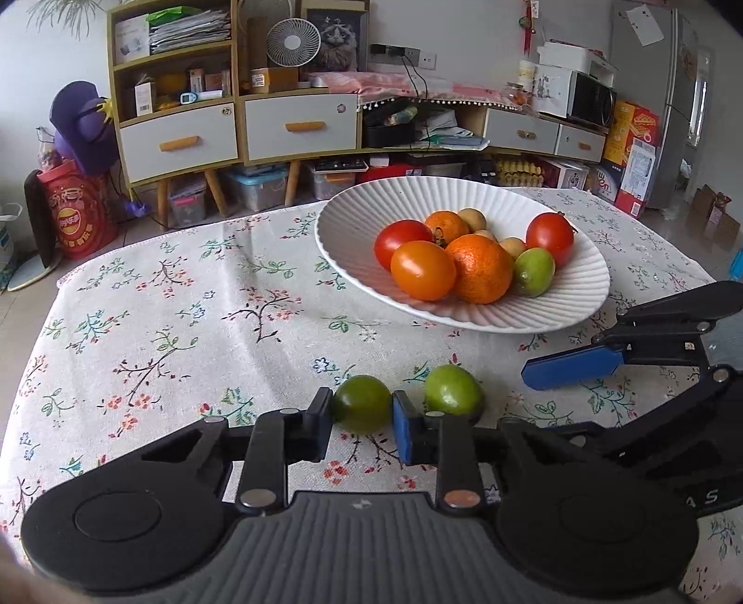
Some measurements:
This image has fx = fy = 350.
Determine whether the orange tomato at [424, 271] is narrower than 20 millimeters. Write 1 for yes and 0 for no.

0

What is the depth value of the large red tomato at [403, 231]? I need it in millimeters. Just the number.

200

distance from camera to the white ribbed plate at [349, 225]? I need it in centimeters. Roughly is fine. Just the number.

24

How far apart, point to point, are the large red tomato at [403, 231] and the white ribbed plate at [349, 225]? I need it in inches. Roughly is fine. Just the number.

2

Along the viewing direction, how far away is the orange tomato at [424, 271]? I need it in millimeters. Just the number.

170

